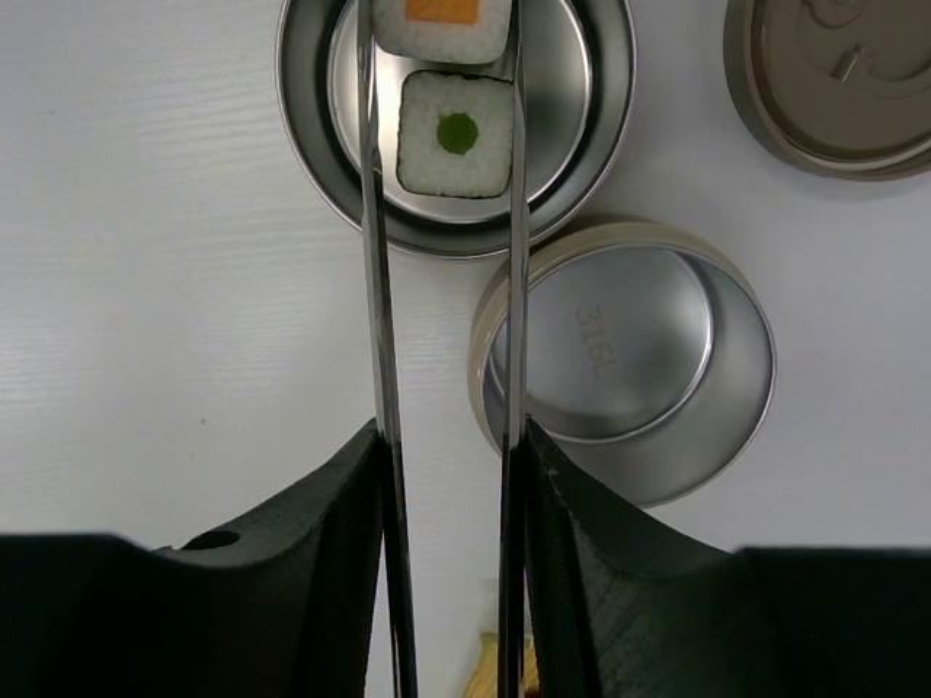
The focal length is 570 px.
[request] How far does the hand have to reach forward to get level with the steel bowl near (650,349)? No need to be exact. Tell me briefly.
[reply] The steel bowl near (650,349): 0.08 m.
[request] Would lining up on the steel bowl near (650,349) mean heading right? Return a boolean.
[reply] true
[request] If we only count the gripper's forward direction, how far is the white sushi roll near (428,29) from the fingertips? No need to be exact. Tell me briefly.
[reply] Around 0.10 m to go.
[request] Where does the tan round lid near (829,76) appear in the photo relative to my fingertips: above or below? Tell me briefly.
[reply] In the photo, the tan round lid near (829,76) is above the fingertips.
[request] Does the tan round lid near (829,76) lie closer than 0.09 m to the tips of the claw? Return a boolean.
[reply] false
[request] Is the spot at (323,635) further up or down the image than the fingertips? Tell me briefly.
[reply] In the image, the spot at (323,635) appears further down.
